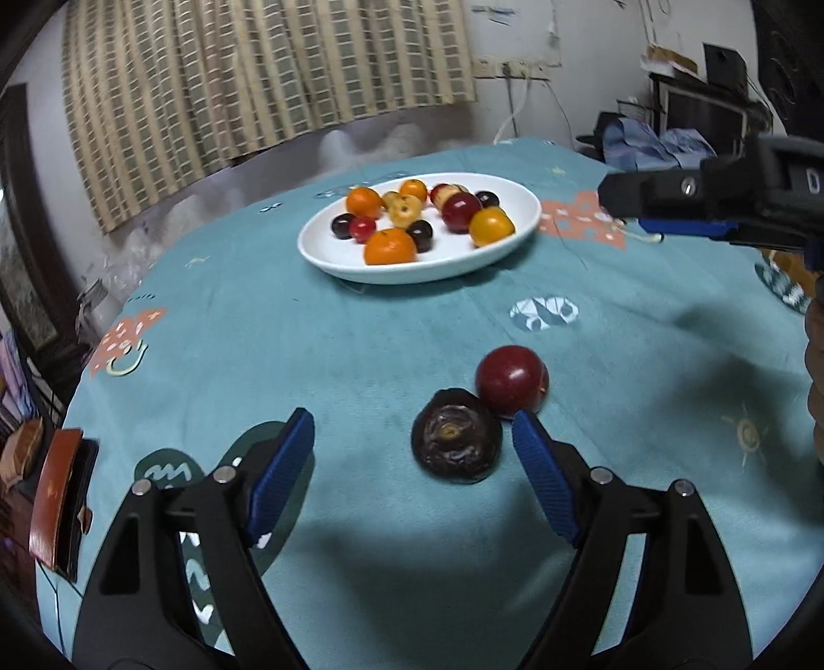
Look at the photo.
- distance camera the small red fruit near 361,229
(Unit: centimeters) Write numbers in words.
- thirty-two centimetres
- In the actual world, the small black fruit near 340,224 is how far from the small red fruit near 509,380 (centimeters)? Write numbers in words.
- twenty-seven centimetres
